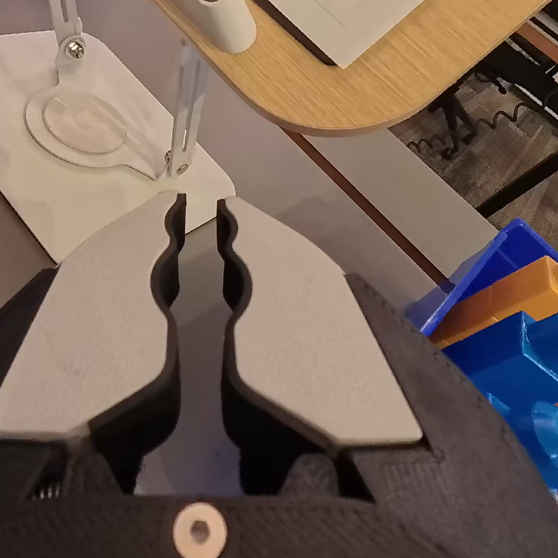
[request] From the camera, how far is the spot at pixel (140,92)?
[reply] Approx. 35.6 centimetres
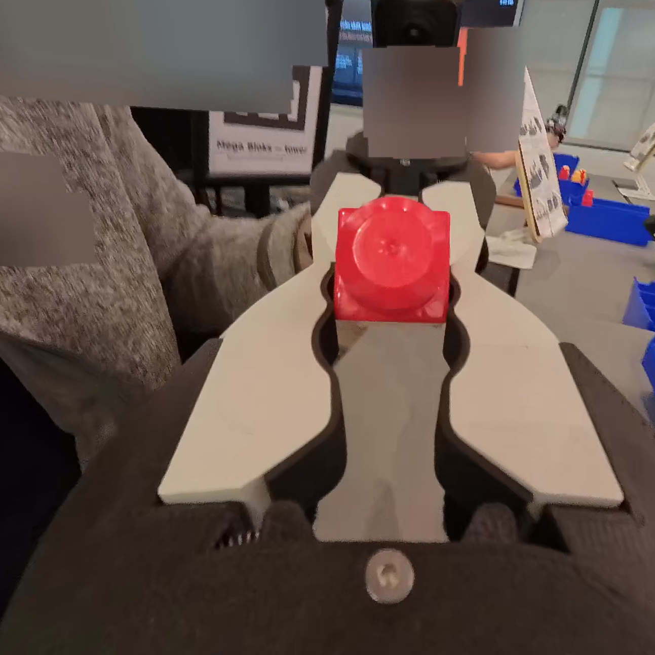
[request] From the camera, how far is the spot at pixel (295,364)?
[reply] Approx. 9.0 centimetres
